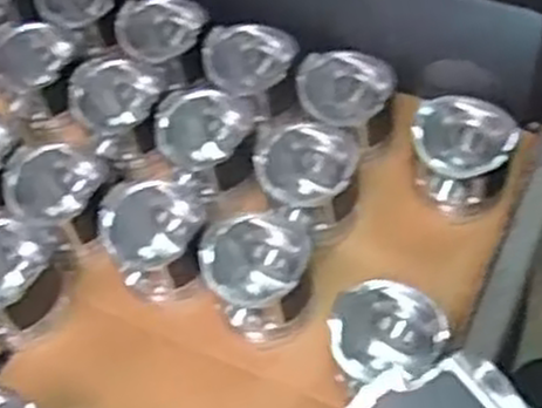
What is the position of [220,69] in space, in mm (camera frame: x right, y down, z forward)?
(-44, -119, 805)

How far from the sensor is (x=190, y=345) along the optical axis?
2.460 ft

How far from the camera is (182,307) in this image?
77.4 cm

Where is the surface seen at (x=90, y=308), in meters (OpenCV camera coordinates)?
(-0.152, 0.088, 0.778)

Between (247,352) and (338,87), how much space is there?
25.0cm

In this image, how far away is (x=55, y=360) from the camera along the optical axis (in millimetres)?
746

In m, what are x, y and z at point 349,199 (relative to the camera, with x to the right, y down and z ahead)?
(0.065, -0.004, 0.746)

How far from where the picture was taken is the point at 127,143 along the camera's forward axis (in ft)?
2.615

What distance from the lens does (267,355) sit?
732 mm

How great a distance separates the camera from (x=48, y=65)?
870 mm

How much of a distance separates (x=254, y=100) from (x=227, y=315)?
8.01 inches

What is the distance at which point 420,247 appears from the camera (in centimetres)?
78.8

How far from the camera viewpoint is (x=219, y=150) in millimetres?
816

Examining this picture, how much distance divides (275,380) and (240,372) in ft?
0.098

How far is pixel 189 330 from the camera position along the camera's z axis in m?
0.759
